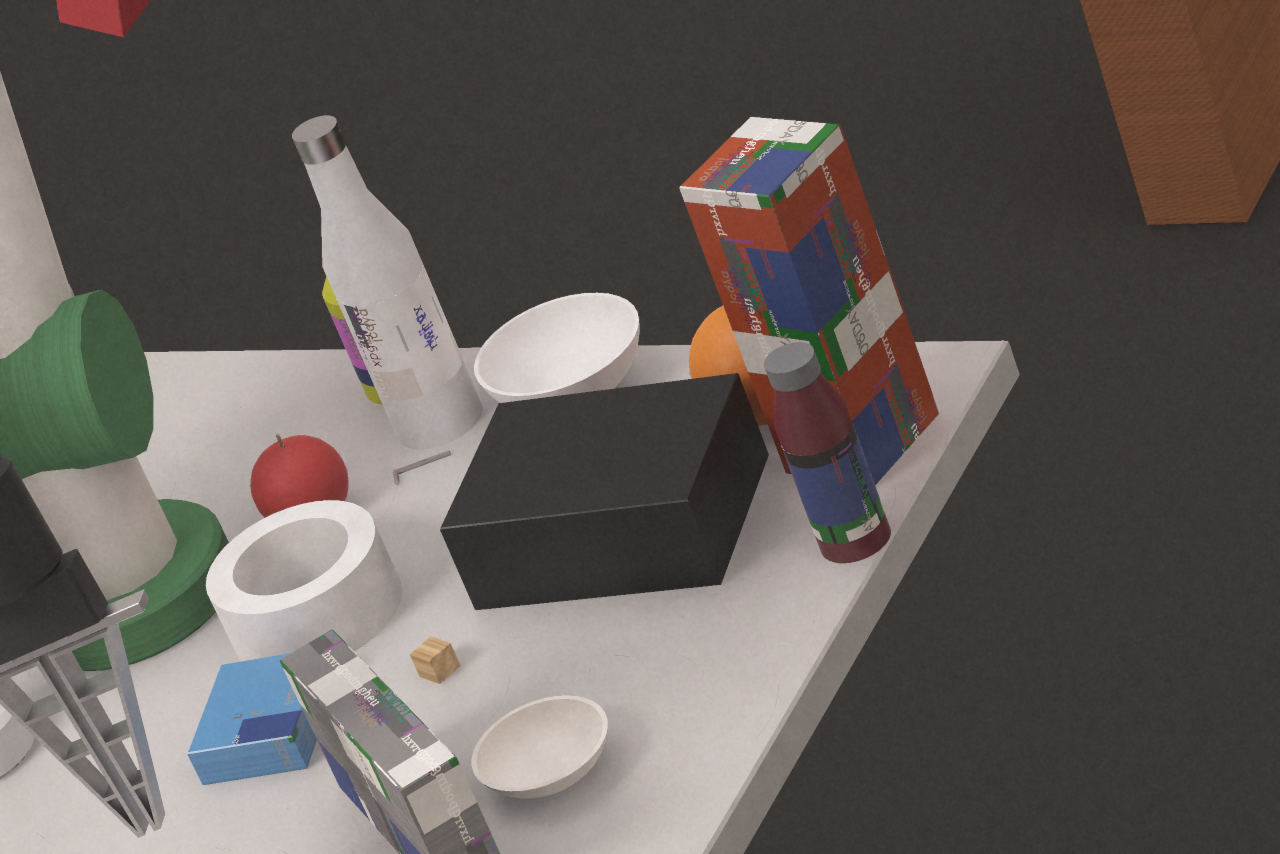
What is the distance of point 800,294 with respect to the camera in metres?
2.22

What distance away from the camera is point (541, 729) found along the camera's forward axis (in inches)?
86.06

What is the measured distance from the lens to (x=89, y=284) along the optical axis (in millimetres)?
4366

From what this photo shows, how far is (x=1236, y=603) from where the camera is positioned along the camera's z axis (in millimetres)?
3205

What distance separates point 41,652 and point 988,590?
1.45m

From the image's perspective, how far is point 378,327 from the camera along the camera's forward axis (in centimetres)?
244.5

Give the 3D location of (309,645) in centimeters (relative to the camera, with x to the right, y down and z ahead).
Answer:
(-18.7, 12.4, 216.9)

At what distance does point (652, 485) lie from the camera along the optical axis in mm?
2253

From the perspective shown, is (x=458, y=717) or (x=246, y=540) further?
(x=246, y=540)

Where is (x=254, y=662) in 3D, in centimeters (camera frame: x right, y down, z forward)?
(-23.3, 14.2, 230.7)

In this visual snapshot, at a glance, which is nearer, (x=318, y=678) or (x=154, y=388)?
(x=318, y=678)

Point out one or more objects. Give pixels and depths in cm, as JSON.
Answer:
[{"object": "box", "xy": [251, 725], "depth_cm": 225.3}]

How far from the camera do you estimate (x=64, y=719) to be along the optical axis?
7.784 feet

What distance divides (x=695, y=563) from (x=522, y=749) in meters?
0.16

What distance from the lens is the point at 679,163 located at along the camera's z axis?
4148mm

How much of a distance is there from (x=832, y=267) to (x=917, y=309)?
1520mm

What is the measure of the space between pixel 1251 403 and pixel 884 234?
0.57 metres

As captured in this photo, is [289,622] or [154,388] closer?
[289,622]
